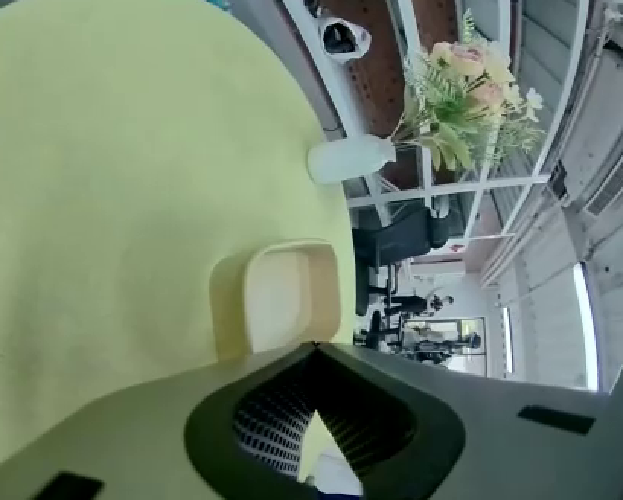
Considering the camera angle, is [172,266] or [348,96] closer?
[172,266]

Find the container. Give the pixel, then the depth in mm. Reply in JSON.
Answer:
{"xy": [288, 296], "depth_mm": 281}

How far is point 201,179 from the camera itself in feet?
0.568

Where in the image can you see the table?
[54, 186]

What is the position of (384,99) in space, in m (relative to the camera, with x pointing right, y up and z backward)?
(0.631, 1.282, -1.699)

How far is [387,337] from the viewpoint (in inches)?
93.72

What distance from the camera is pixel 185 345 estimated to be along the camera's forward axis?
15.2 centimetres

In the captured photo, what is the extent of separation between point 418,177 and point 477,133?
2.631 meters

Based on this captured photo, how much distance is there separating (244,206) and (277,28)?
1.841m

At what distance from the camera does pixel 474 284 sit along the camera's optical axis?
4.404m

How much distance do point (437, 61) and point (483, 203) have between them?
3400mm

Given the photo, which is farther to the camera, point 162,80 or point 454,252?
point 454,252

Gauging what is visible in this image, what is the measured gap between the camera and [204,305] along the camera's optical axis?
0.564 ft

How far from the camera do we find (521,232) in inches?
111.96

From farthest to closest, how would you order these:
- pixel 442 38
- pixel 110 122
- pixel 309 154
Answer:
1. pixel 442 38
2. pixel 309 154
3. pixel 110 122

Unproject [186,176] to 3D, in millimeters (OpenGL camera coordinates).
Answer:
(-97, 56, -160)

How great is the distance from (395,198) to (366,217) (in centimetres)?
121.1

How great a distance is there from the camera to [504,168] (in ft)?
6.338

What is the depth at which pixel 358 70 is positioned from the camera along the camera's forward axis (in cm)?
149.6
